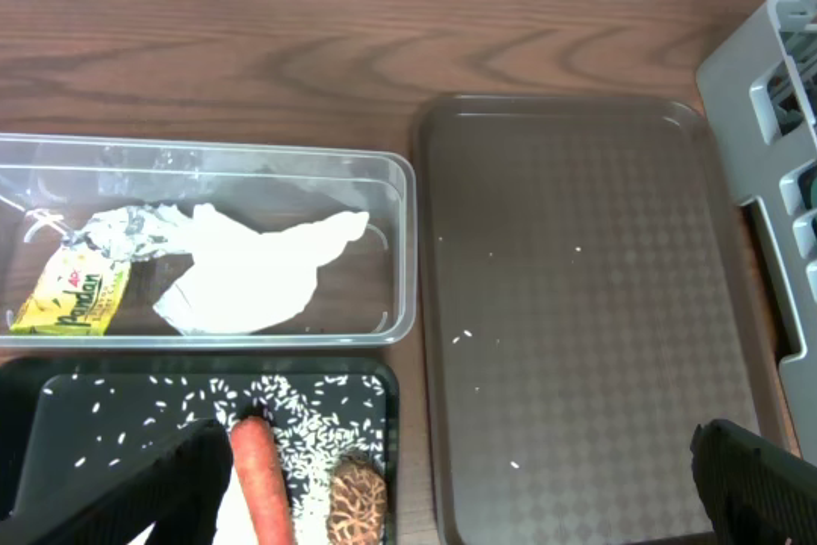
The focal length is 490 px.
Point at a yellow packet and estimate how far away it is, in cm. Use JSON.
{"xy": [70, 308], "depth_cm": 32.6}
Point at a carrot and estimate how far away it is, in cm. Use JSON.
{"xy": [251, 438], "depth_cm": 33.9}
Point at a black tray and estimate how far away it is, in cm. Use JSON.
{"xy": [56, 403], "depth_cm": 35.2}
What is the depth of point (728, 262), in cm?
46.1
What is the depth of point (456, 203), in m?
0.441
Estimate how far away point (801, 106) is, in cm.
40.5
